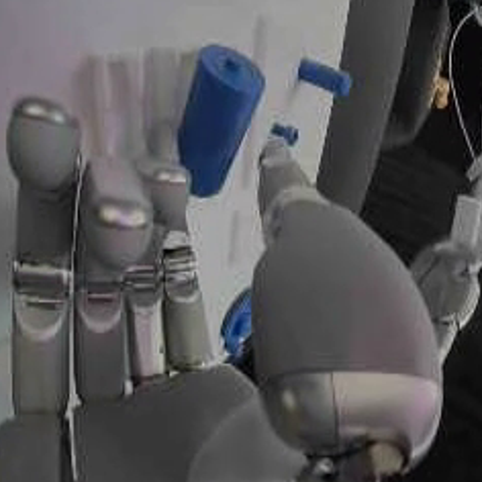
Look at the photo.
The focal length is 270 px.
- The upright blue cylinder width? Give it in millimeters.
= 31
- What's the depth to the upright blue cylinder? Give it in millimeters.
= 124
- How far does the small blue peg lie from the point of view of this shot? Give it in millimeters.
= 190
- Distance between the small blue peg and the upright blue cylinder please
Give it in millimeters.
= 116
